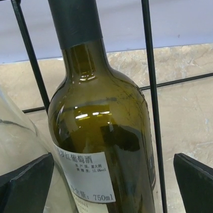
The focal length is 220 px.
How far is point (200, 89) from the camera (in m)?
0.33
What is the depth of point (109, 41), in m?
0.35
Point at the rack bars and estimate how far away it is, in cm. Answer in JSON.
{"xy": [151, 80], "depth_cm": 17.0}
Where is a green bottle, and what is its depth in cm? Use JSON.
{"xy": [101, 125], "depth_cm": 13.6}
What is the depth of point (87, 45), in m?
0.13
